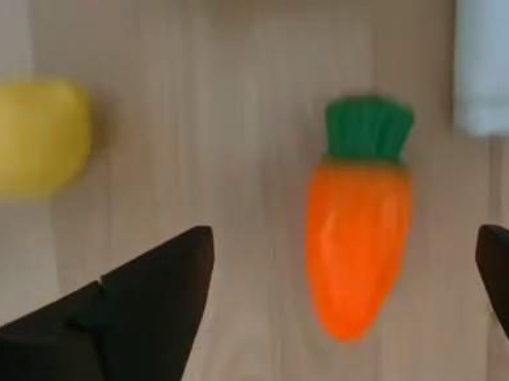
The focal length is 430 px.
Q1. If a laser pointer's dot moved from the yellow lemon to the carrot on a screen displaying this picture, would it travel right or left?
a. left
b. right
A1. b. right

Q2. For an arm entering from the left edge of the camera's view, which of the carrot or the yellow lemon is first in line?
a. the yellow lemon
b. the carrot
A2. a. the yellow lemon

